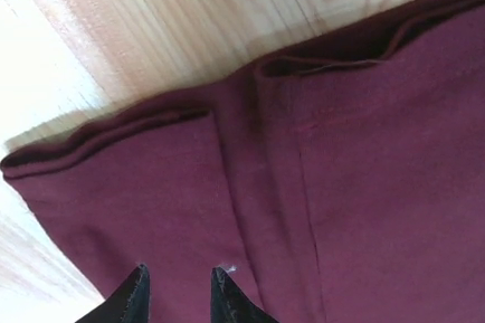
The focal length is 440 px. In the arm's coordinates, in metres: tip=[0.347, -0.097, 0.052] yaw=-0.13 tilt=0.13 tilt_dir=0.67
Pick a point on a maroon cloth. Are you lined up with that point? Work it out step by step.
Maroon cloth: pixel (351, 171)
Where the gripper would land: (171, 207)
Offset right in the image ≈ 0.067 m
Offset up in the image ≈ 0.017 m
Image right, in the arm's axes = (cos(yaw), sin(yaw)) = (cos(-0.13), sin(-0.13)) = (0.992, -0.130)
Image up, in the arm's axes = (-sin(yaw), cos(yaw)) = (0.130, 0.992)
Move = offset right * image right + offset up * image up = 0.067 * (0.992, -0.130) + 0.017 * (0.130, 0.992) = (0.069, 0.008) m
Goal = tip + move = (0.347, -0.097) + (0.069, 0.008) = (0.416, -0.089) m
Length of the move = sqrt(0.069^2 + 0.008^2) = 0.069 m
Lined up (within 0.02 m)? 0.069 >= 0.02, so no
